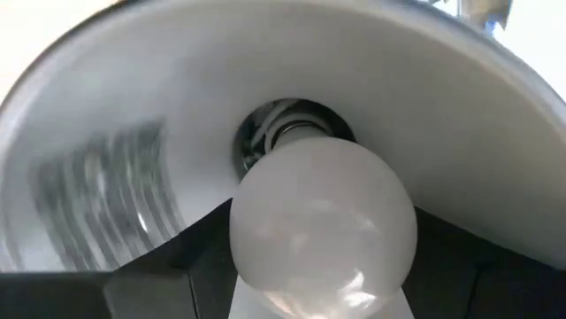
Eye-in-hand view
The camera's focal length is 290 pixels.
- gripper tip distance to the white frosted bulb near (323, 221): 4.0 centimeters.
